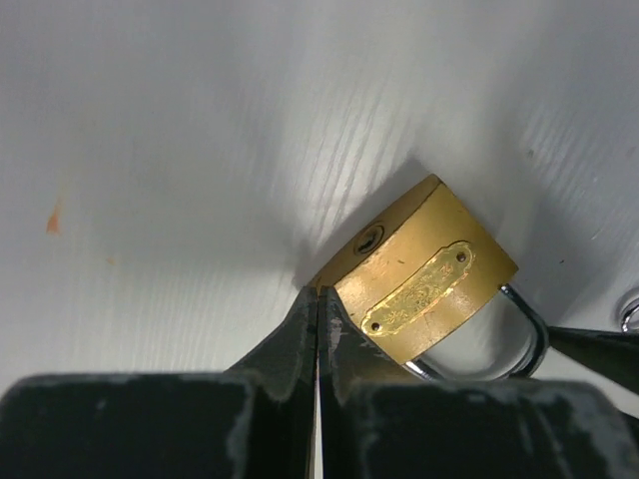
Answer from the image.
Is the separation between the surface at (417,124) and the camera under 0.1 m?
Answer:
No.
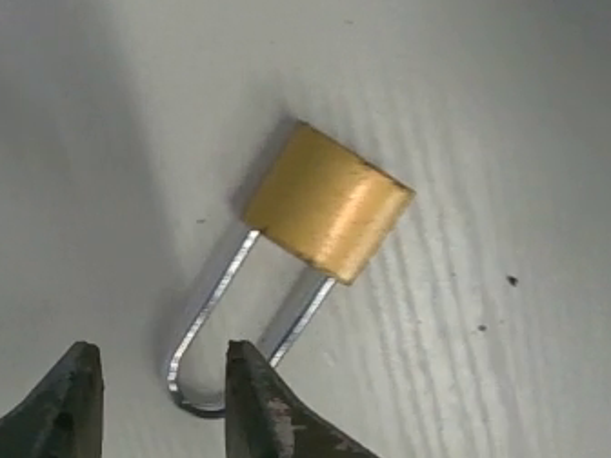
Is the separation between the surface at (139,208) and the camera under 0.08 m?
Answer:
No.
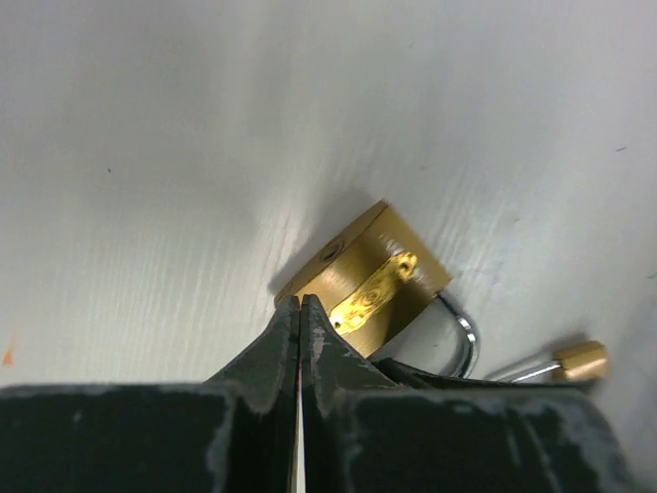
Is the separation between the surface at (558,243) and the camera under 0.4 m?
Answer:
Yes.
